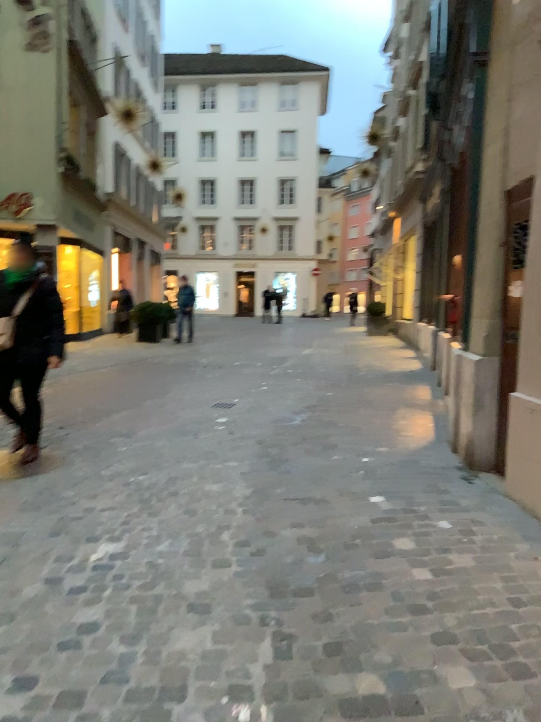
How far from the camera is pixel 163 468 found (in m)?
4.23

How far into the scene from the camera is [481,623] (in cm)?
219

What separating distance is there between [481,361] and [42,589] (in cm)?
298

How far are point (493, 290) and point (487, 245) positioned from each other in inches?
12.1

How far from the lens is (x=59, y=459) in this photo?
4.47 metres

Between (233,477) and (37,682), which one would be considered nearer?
(37,682)

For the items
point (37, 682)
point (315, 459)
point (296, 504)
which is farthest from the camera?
point (315, 459)

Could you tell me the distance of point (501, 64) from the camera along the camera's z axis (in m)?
3.74

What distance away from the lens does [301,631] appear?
2.18m

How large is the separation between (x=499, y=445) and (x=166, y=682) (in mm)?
2569

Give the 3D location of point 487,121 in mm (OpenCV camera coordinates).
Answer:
(1433, -1521, 3939)

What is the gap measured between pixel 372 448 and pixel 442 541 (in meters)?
1.78

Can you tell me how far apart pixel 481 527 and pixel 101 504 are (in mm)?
2120

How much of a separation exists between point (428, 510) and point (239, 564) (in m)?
1.17

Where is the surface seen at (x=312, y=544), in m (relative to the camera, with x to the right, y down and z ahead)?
(0.21, 0.93, 2.93)

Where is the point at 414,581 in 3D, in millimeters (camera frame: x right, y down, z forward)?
(609, 957, 2521)

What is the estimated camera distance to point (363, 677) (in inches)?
75.6

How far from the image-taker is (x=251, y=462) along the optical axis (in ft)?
14.3

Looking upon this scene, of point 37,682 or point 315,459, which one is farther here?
point 315,459

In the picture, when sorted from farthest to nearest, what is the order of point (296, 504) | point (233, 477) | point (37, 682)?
1. point (233, 477)
2. point (296, 504)
3. point (37, 682)

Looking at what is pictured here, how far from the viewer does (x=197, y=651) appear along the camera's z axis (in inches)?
81.6

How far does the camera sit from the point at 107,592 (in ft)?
8.19
